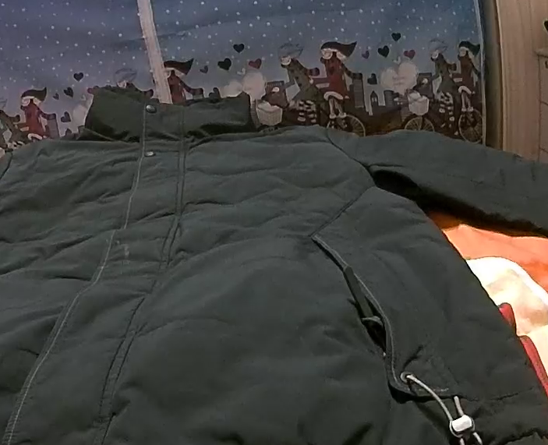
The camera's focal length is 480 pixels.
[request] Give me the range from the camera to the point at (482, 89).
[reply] 109.0 cm
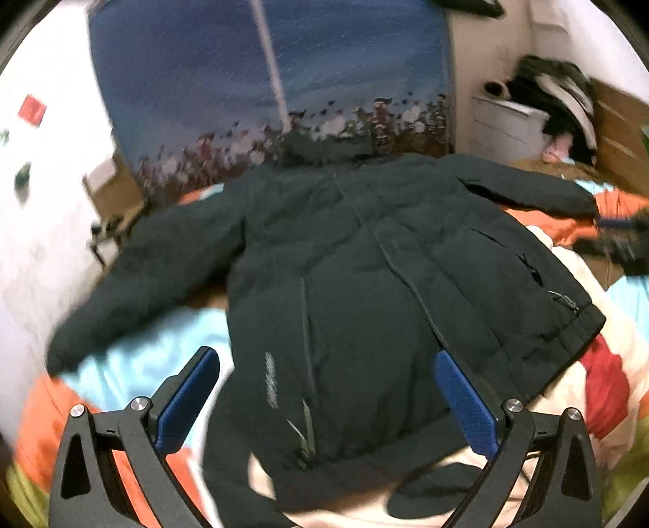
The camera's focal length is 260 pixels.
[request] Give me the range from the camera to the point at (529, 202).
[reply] 40.2 cm
